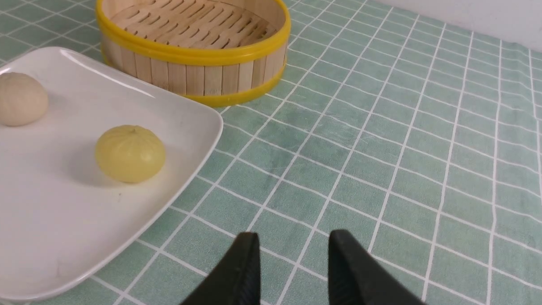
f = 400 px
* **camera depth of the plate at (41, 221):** 31.2 centimeters.
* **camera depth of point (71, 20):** 55.3 centimeters.
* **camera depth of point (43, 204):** 32.3 centimeters.
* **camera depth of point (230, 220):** 33.8 centimeters.
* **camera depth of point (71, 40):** 51.8 centimeters.
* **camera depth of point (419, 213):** 37.2 centimeters.
